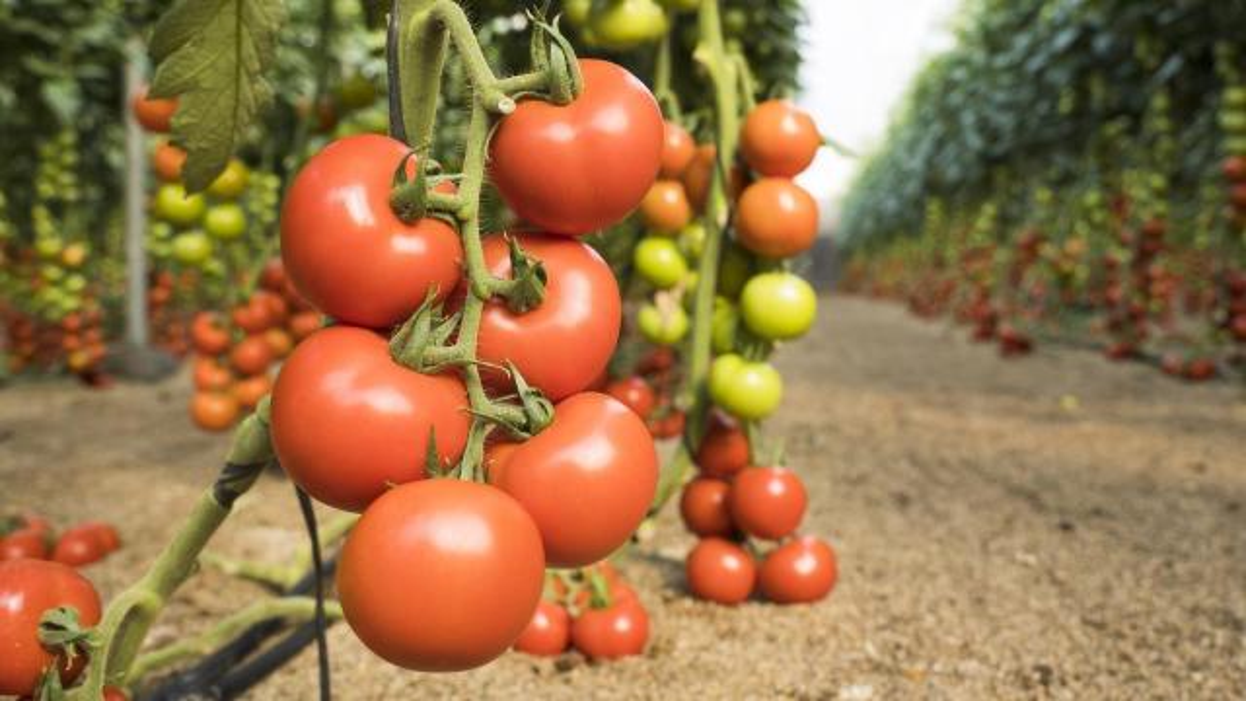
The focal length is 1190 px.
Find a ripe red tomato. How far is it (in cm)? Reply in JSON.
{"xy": [440, 575], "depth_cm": 40.7}
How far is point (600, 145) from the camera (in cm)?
44.3
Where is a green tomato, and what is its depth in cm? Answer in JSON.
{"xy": [777, 306], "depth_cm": 88.7}
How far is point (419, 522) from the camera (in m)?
0.41
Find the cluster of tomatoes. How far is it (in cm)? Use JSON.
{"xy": [440, 411], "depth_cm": 43.2}
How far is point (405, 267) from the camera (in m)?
0.43
